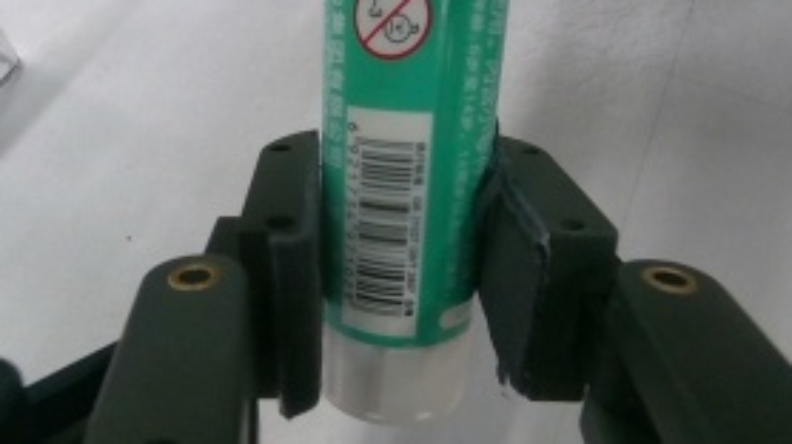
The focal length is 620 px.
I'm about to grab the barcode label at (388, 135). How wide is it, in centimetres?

about 1.2cm

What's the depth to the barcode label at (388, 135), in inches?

about 3.5in

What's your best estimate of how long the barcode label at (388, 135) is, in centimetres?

about 3.4cm

